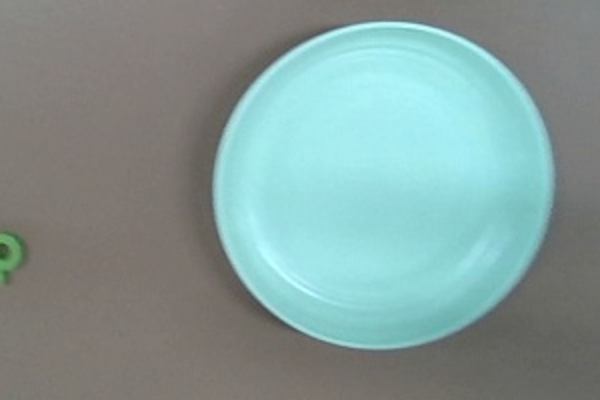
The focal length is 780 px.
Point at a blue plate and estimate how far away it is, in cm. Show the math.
Location: (383, 187)
Edge pixels: (215, 185), (553, 185)
Span in pixels = 553 − 215 = 338 px
True span ≈ 20.0 cm
Distance = focal length × true span ÷ span in pixels = 780 × 20.0 ÷ 338 = 46.2 cm
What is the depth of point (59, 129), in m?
0.48
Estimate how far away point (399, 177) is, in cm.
47.6
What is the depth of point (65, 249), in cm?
49.8
